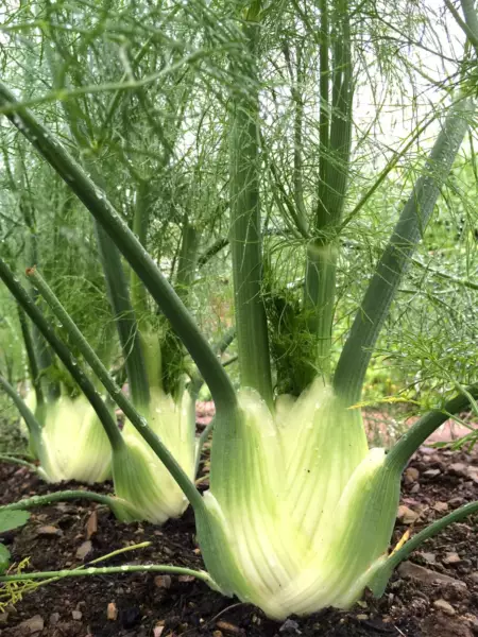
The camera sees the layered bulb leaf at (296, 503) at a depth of 18.4 inches.
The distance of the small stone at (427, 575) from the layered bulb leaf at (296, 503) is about 3.1 inches.
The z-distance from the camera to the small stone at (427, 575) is 19.1 inches.
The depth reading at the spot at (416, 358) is 18.2 inches.
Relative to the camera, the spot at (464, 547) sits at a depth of 20.4 inches.
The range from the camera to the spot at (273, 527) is 18.1 inches.
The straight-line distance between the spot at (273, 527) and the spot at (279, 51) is 9.2 inches.
